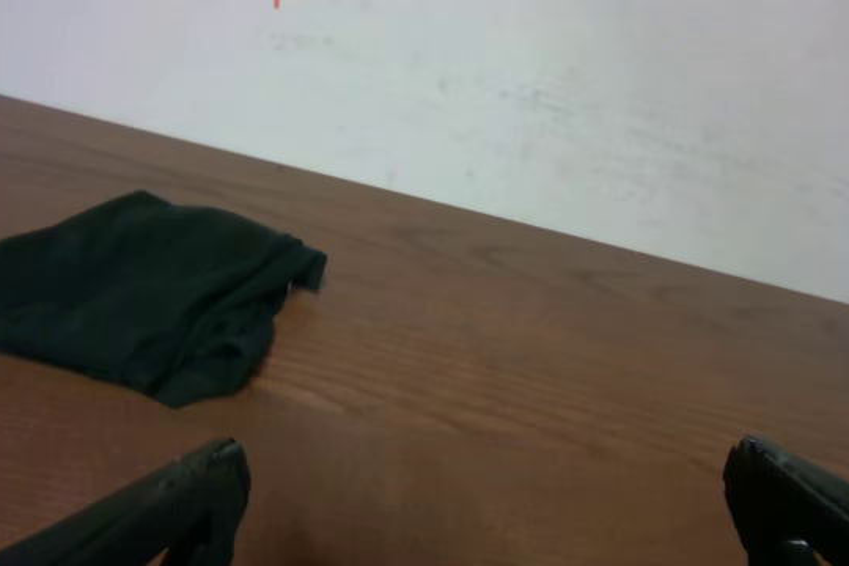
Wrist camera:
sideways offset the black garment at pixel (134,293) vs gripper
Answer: left by 217 millimeters
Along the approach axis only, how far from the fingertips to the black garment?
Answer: 203 millimeters
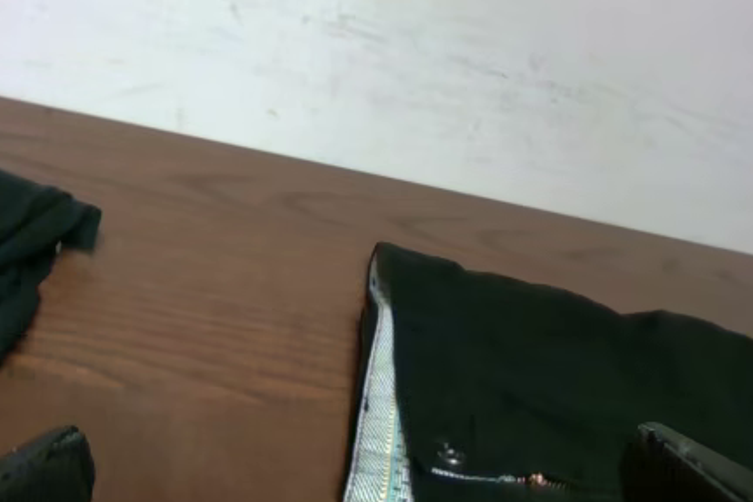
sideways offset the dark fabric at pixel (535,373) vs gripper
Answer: right by 119 millimeters
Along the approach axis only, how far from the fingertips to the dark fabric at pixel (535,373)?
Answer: 239 millimeters
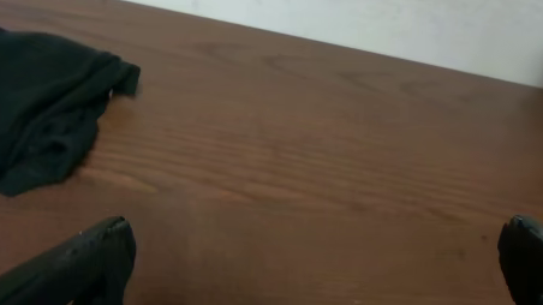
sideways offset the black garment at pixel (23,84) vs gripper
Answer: left by 241 millimeters
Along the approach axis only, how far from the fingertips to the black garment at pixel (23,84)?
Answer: 216 millimeters
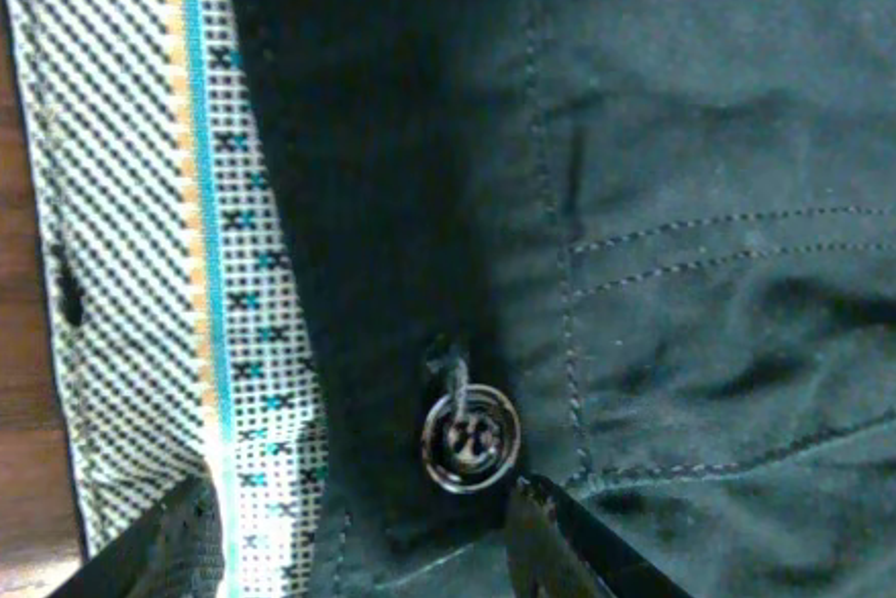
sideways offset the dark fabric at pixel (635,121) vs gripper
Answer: right by 45 millimeters
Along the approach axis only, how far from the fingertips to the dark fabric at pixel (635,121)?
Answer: 38 millimeters
